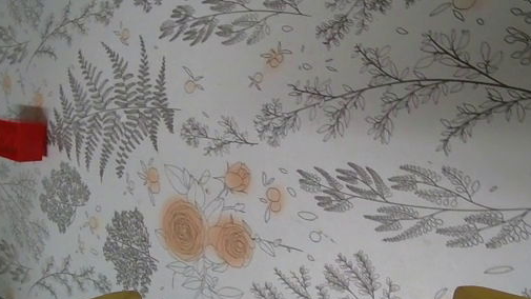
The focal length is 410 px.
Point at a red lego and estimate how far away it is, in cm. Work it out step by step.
Location: (20, 141)
Edge pixels: (18, 161), (20, 121)
Size in the image = √((20 − 18)² + (161 − 121)²) = 40 px
Real size ≈ 3.2 cm
Distance = focal length × real size / size in the image = 410 × 3.2 / 40 = 32.8 cm
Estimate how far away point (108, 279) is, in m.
0.307
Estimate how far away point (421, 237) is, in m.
0.183
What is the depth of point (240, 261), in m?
0.238
